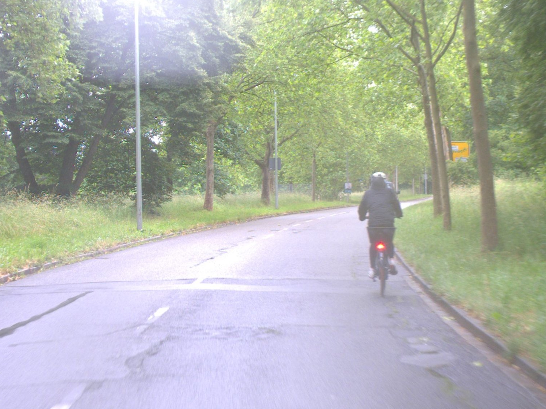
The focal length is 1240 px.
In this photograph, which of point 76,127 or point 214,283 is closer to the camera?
point 214,283

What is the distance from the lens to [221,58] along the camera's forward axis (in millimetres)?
50590

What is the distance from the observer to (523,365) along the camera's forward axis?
10.8 meters

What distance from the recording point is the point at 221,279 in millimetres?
20915

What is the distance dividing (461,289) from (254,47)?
3594 centimetres

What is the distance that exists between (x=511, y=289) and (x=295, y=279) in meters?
5.94

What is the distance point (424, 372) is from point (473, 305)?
429 centimetres

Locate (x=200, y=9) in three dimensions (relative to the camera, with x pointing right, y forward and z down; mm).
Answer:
(-2915, 49647, -7791)

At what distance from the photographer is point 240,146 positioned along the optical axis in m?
75.5

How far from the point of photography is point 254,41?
2145 inches

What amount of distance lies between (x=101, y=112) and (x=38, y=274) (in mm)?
26444

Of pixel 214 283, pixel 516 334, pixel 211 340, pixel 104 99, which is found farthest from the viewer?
pixel 104 99

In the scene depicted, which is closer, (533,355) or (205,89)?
(533,355)

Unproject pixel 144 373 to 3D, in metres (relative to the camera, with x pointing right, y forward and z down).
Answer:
(-1.08, 10.43, 1.41)

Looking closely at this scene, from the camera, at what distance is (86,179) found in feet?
172

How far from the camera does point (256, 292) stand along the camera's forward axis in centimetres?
1841

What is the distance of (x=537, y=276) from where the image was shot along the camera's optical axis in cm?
1714

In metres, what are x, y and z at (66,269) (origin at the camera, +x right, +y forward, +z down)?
(-4.25, 25.42, 1.33)

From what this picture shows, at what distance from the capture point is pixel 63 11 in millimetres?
35767

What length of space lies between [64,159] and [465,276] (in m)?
31.5

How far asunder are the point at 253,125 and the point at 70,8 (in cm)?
3579

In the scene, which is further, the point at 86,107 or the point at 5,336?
the point at 86,107

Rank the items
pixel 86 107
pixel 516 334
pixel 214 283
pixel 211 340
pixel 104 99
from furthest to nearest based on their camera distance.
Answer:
pixel 104 99 → pixel 86 107 → pixel 214 283 → pixel 211 340 → pixel 516 334
